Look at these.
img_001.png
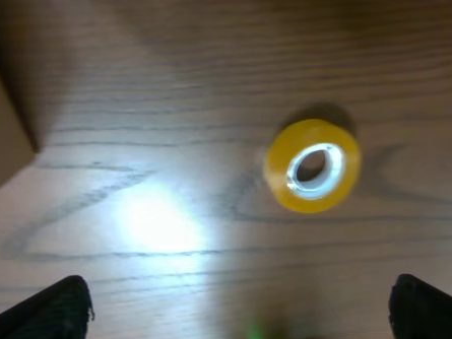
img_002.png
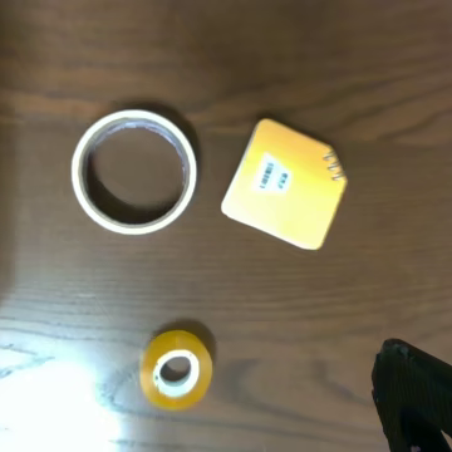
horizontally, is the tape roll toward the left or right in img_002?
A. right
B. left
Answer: B
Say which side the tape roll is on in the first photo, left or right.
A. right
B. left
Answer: A
